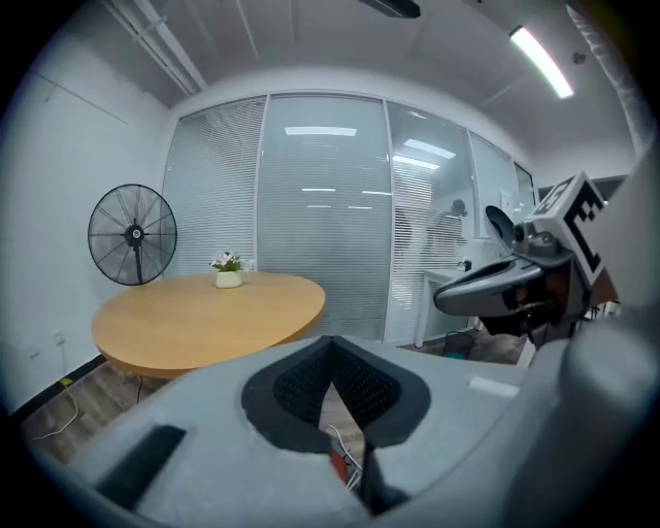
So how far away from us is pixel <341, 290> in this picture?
1252 mm
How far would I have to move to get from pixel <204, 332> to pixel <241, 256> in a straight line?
972 mm
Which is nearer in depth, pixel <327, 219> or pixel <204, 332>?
Pixel <204, 332>
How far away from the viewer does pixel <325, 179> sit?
1146 mm
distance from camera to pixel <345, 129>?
1110 mm
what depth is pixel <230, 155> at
1057 mm
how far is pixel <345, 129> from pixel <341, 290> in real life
1390 mm
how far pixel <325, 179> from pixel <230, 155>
874 mm
